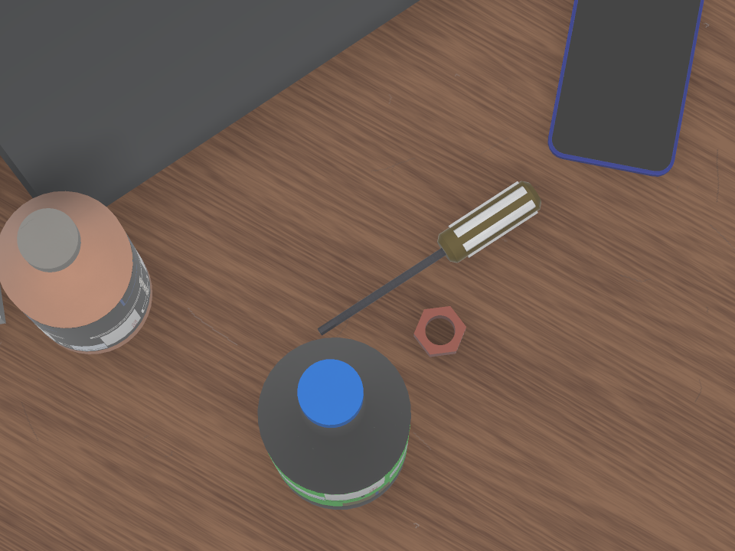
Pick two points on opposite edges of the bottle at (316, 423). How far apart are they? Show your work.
True size: about 7.5 cm
Endpoints: (258, 423), (409, 423)
Size in pixels = 409 - 258 = 151 px
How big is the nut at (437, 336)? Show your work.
True size: about 3.0 cm
Endpoints: (429, 356), (450, 306)
Size in pixels = sqrt((450 - 429)^2 + (356 - 306)^2) = 54 px
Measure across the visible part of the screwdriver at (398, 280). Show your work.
True size: about 14.5 cm
Endpoints: (319, 332), (536, 191)
Size in pixels = sqrt((536 - 319)^2 + (332 - 191)^2) = 259 px
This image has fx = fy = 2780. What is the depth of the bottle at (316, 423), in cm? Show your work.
Depth = focal length * true size / size in pixels = 2780 * 7.5 / 151 = 138.1 cm
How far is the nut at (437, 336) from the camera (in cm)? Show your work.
Depth = focal length * true size / size in pixels = 2780 * 3.0 / 54 = 154.4 cm
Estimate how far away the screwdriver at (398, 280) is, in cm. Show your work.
Depth = focal length * true size / size in pixels = 2780 * 14.5 / 259 = 155.6 cm
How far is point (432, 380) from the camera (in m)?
1.56
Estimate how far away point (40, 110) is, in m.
1.29
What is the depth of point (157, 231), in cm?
157.7
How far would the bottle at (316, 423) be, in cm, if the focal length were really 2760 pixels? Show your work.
Depth = focal length * true size / size in pixels = 2760 * 7.5 / 151 = 137.1 cm
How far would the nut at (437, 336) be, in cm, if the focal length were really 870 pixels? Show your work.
Depth = focal length * true size / size in pixels = 870 * 3.0 / 54 = 48.3 cm
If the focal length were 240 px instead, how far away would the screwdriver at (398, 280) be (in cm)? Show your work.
Depth = focal length * true size / size in pixels = 240 * 14.5 / 259 = 13.4 cm
